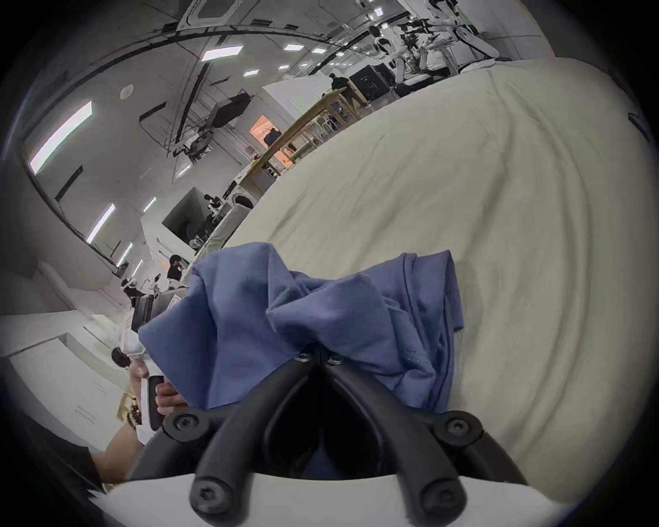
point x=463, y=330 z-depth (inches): 2.9
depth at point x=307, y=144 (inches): 106.2
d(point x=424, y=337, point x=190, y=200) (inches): 326.7
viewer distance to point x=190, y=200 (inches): 234.0
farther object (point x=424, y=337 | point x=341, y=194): point x=341, y=194
